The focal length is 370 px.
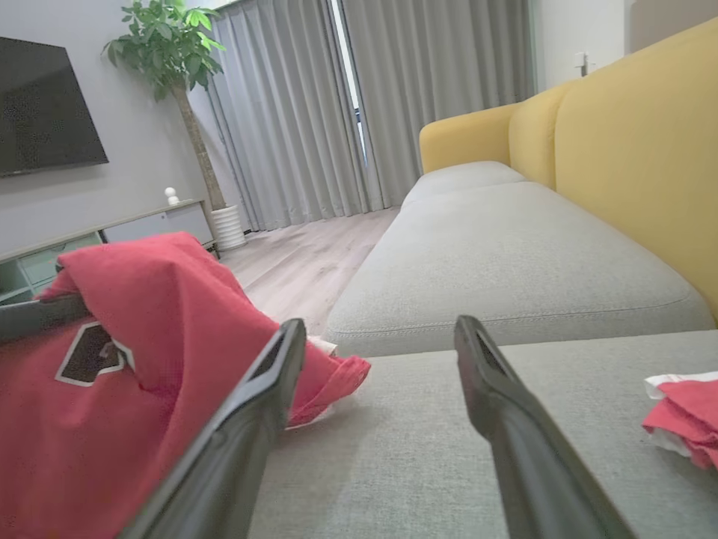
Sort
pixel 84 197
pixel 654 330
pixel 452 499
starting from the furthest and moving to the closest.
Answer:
pixel 84 197
pixel 654 330
pixel 452 499

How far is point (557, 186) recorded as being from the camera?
1.35 m

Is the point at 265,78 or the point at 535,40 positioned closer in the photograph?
the point at 535,40

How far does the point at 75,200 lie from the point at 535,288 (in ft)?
9.27

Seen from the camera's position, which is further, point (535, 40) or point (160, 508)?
point (535, 40)

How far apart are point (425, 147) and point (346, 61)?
1363mm

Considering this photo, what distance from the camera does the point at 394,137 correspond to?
3515mm

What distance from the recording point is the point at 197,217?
291.7 cm

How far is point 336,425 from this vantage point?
289 millimetres

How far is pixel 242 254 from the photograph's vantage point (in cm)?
306.0

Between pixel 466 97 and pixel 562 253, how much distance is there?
121.93 inches

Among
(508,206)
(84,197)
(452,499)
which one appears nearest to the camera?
(452,499)

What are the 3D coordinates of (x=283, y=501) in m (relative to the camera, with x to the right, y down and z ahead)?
(-0.049, 0.149, 0.227)

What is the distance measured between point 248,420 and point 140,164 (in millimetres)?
3387

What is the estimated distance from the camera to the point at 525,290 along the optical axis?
0.51 m

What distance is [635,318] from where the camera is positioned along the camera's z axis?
0.44 m

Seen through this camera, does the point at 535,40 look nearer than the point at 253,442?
No

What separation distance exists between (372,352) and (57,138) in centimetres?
267.0

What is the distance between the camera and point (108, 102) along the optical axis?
2.73 meters

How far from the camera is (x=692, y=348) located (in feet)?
0.99

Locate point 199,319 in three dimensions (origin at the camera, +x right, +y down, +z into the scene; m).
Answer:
(-0.099, 0.031, 0.231)

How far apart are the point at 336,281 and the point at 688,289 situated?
1.52 meters

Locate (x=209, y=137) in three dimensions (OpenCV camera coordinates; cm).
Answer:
(-142.9, -126.2, 370.2)
